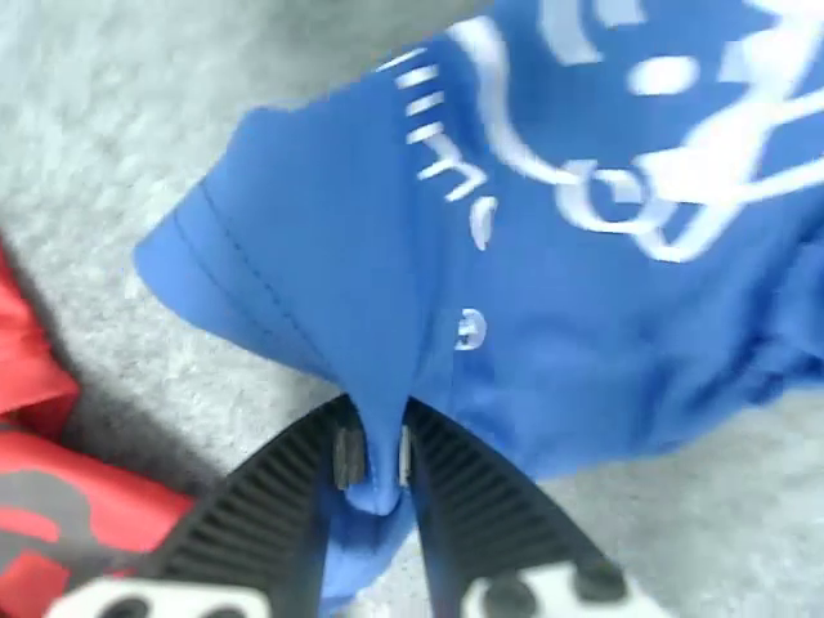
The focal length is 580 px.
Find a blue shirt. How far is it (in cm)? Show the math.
Pixel: (541, 258)
Opposite edges: (435, 36), (625, 456)
Span in the image = sqrt((625 - 435)^2 + (456 - 36)^2) = 461 px
Actual span ≈ 14.1 cm
Distance = focal length * actual span / span in the image = 580 * 14.1 / 461 = 17.7 cm
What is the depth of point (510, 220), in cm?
16.1
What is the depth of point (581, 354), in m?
0.177
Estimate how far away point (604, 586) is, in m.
0.074
